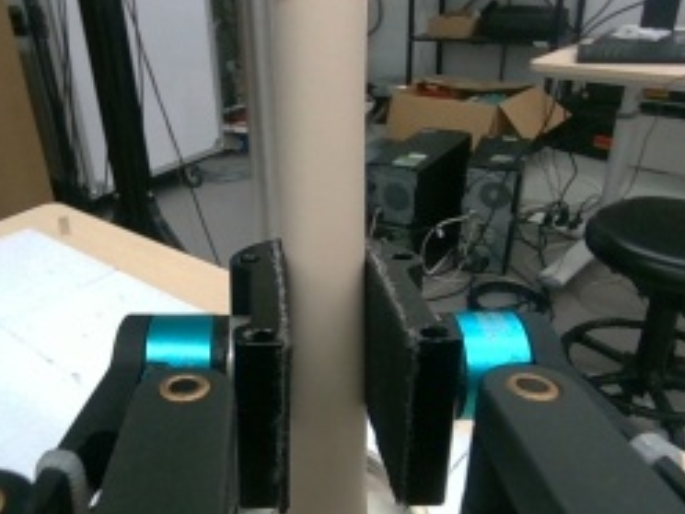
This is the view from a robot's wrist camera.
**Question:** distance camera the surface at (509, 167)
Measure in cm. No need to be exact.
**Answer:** approx. 179 cm

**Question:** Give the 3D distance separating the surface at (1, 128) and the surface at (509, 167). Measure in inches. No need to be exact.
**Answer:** approx. 62 in

